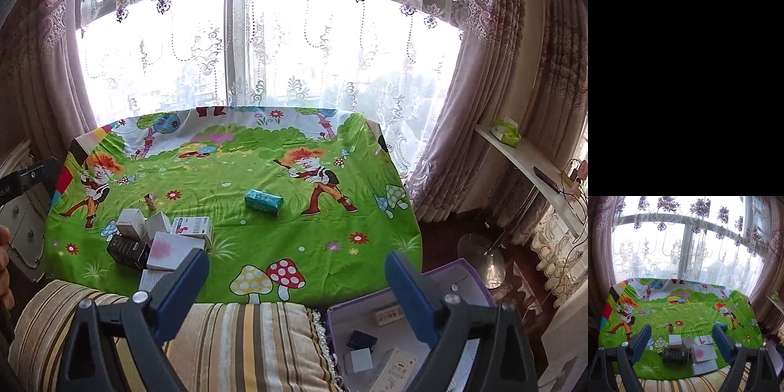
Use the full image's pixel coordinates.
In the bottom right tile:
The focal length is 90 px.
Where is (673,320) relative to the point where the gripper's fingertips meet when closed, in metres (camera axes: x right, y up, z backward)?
(-0.052, -0.086, -0.310)

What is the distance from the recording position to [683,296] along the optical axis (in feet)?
2.126

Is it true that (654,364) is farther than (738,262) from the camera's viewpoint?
No

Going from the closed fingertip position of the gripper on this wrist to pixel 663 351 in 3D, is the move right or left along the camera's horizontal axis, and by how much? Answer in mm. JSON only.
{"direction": "left", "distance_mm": 66}

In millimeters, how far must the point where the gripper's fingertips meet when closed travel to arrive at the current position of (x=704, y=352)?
227

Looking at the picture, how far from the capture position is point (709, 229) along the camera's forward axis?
59.5 centimetres

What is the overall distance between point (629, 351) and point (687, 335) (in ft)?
1.134

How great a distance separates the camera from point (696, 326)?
0.431 metres

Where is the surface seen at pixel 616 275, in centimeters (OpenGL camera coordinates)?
(-57.1, 16.7, -60.6)

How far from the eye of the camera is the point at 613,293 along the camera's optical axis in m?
0.343

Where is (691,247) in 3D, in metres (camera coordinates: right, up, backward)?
(0.049, 0.377, -0.681)

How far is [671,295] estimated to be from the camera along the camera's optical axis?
642mm

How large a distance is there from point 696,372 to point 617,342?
299 millimetres

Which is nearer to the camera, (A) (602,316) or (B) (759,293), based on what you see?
(A) (602,316)

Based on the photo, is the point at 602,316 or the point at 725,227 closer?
the point at 602,316

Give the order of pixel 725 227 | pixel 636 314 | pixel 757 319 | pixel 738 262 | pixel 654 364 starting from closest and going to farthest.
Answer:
1. pixel 654 364
2. pixel 636 314
3. pixel 725 227
4. pixel 738 262
5. pixel 757 319

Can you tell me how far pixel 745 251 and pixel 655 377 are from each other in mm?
1138

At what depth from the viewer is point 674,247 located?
65.6 centimetres

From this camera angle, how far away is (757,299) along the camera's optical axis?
896mm

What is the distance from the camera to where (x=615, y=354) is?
50 millimetres

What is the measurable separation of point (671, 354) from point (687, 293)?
18.54 inches

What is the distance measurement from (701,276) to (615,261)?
2.450ft

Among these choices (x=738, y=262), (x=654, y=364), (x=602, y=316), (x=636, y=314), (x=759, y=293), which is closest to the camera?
(x=654, y=364)

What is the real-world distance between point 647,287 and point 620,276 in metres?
0.288

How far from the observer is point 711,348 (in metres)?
0.296

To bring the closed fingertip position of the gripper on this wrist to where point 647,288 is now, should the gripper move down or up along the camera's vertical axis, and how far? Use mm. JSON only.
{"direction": "up", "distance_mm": 88}

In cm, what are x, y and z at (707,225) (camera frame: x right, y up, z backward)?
(17.6, 53.8, -57.4)
